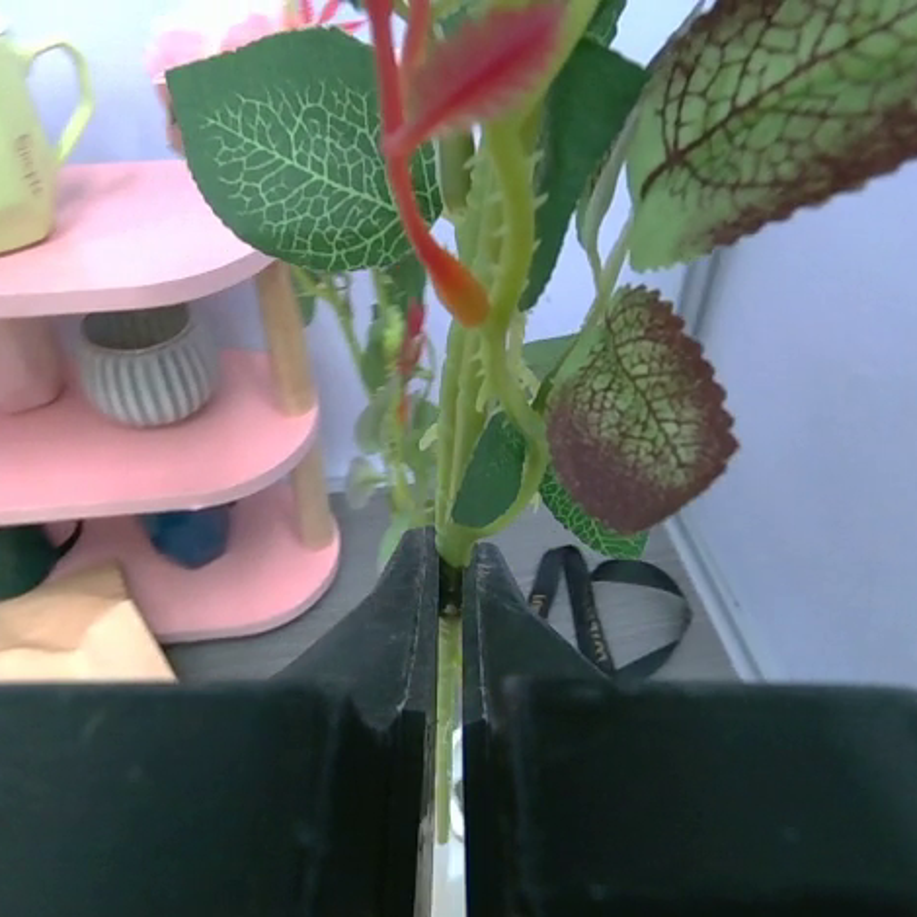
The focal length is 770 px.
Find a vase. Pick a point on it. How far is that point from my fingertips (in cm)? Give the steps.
Where the fingertips would meet: at (450, 560), depth ≈ 14.9 cm
Vase: at (147, 361), depth ≈ 53.4 cm
Ahead = object depth - fingertip depth = 53.4 - 14.9 = 38.5 cm
Right of the fingertips ≈ -22.0 cm
Down from the fingertips ≈ -9.2 cm
Total distance = sqrt(ahead^2 + right^2 + down^2) = sqrt(38.5^2 + (-22.0)^2 + (-9.2)^2) = 45.3 cm
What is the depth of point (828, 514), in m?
0.59
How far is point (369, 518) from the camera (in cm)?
78.4
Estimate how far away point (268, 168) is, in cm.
10.0
